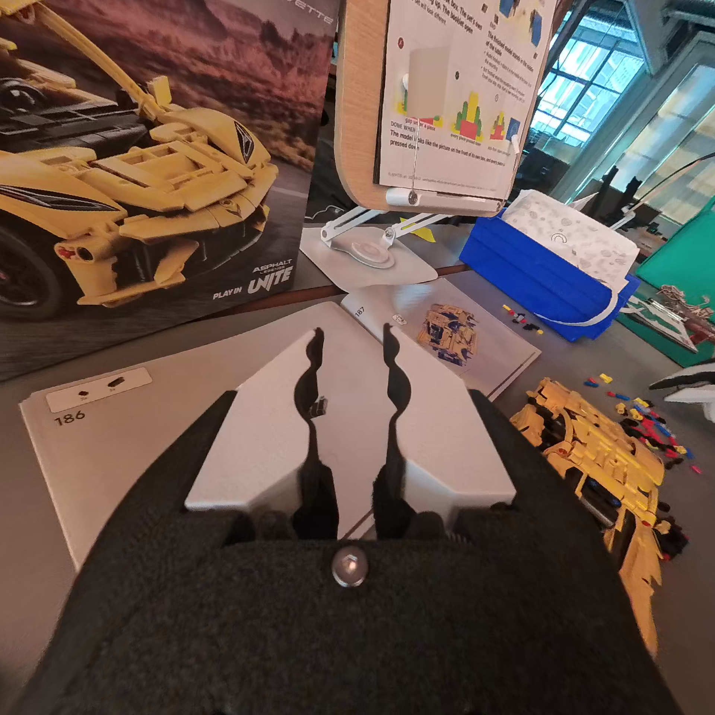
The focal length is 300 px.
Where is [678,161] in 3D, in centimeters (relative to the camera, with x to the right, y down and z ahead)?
(505.8, -308.5, 472.9)

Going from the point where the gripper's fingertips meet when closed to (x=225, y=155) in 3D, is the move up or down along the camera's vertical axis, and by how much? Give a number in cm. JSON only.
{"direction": "up", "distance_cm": 12.3}

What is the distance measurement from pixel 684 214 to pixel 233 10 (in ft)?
23.999

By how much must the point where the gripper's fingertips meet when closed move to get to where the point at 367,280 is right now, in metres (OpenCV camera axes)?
(0.015, -0.095, 0.275)

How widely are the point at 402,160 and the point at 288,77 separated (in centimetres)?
12.2

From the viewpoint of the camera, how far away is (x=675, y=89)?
4.586 m

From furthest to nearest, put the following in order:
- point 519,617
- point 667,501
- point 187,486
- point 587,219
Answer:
point 587,219, point 667,501, point 187,486, point 519,617

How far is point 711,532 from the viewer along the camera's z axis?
31.6 cm

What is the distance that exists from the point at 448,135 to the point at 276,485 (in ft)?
1.264

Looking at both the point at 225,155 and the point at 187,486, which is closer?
the point at 187,486

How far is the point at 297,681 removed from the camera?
3.9 centimetres

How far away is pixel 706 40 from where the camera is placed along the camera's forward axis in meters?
4.149

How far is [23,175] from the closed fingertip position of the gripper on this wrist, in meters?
0.172

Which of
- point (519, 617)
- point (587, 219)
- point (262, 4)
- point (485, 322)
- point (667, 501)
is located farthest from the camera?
point (587, 219)

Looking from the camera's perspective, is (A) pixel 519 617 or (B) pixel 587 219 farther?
(B) pixel 587 219

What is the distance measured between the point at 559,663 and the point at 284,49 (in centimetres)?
29.4

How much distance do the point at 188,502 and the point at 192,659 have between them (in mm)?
28

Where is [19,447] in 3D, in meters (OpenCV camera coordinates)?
(-0.191, 0.050, 0.169)

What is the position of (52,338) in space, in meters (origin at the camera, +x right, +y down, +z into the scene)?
(-0.195, -0.012, 0.192)

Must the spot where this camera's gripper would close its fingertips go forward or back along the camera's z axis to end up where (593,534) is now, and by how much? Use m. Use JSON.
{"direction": "back", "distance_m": 0.095}

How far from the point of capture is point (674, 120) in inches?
183.17

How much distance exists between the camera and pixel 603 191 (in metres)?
2.574

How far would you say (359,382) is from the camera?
27.3cm

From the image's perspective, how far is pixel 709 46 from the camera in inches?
165.12

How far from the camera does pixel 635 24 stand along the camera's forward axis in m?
3.815

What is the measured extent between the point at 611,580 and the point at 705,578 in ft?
1.256

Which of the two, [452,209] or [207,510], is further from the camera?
[452,209]
